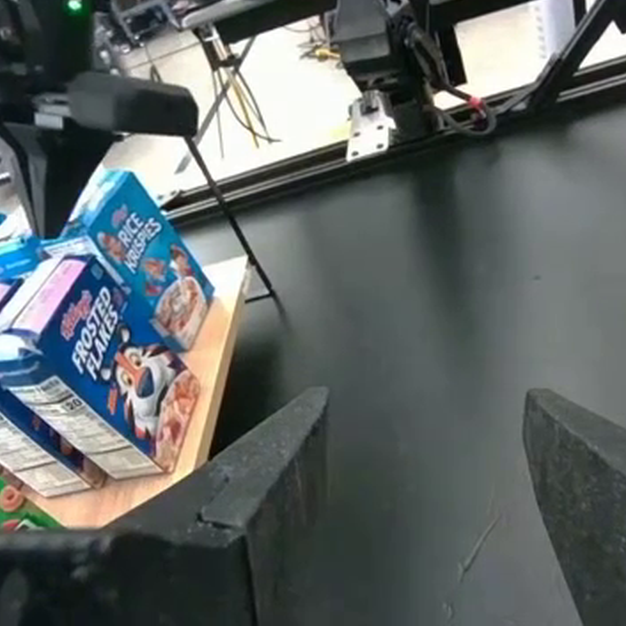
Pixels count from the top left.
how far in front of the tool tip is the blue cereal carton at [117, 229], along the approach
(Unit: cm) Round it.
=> 28 cm
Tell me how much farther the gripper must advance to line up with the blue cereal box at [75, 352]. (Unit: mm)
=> 167 mm
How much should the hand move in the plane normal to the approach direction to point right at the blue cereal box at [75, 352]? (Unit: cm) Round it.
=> 16 cm to the left, 6 cm down
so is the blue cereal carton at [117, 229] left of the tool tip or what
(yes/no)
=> yes
